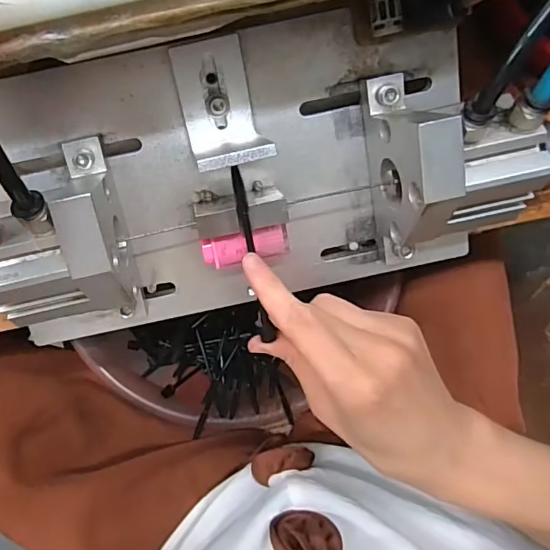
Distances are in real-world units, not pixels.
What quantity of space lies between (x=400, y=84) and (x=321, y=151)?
5.4 centimetres

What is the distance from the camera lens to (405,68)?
27.6 cm

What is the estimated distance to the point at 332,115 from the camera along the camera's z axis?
279mm

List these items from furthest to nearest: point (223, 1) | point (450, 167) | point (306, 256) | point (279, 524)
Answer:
point (279, 524), point (306, 256), point (450, 167), point (223, 1)

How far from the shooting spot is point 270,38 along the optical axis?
253 millimetres

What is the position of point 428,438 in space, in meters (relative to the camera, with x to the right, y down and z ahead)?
(0.069, 0.074, 0.253)

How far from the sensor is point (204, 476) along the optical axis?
1.493ft

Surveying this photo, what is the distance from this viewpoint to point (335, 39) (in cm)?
26.3

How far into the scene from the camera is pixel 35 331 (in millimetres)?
293

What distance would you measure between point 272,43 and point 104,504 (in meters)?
0.369

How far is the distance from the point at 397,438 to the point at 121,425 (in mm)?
292

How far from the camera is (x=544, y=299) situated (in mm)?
667

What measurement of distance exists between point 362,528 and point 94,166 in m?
0.299

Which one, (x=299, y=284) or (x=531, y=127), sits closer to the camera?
(x=531, y=127)

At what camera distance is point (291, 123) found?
0.276 metres

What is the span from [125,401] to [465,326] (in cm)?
32.5

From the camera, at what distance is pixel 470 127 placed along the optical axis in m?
0.228

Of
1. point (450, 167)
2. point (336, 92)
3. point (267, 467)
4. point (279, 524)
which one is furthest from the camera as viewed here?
point (267, 467)

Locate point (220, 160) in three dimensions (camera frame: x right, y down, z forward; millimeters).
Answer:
(-26, -52, 215)

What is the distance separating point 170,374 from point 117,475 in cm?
13.4

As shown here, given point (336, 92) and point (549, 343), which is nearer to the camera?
point (336, 92)

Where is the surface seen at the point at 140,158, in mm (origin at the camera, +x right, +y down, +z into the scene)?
(-78, -67, 267)

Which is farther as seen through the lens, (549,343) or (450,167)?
(549,343)
